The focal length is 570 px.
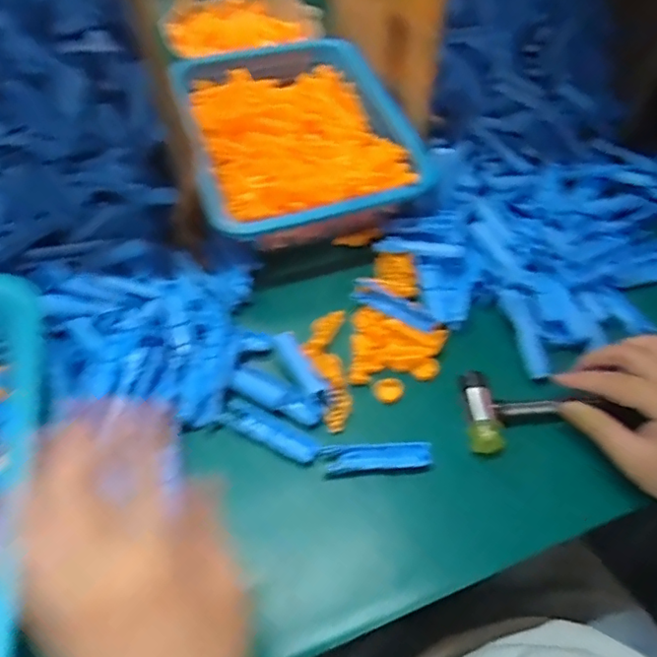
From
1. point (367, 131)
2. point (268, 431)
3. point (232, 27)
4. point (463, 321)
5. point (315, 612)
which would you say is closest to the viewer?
point (315, 612)

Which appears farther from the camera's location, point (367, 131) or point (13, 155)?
point (367, 131)

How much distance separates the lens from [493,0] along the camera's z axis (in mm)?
622

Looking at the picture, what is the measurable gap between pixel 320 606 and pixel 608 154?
545 mm

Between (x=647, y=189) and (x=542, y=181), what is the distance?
0.111 metres

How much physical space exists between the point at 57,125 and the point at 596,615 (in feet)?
2.130

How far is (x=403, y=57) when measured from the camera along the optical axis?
0.568 meters

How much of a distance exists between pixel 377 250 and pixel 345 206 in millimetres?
58

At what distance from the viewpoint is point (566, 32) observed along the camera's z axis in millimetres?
657

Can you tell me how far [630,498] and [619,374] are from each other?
0.088m

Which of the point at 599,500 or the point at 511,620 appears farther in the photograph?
the point at 511,620

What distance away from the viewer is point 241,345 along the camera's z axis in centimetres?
48.8

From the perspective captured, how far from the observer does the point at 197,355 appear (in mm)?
469

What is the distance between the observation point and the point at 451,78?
23.67 inches

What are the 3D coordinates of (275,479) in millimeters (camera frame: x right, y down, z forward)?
(-40, 112, 426)

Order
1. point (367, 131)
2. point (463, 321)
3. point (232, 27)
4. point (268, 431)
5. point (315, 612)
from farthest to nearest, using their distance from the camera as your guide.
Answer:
point (232, 27) > point (367, 131) > point (463, 321) > point (268, 431) > point (315, 612)

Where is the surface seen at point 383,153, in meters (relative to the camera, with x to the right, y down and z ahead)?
(0.054, -0.172, 0.562)

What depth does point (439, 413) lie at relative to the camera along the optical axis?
0.448m

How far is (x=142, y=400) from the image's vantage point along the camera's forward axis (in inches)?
16.96

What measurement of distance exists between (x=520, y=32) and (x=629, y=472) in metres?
0.493

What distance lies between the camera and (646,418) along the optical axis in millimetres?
391

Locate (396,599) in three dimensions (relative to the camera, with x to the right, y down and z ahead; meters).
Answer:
(0.046, 0.184, 0.390)
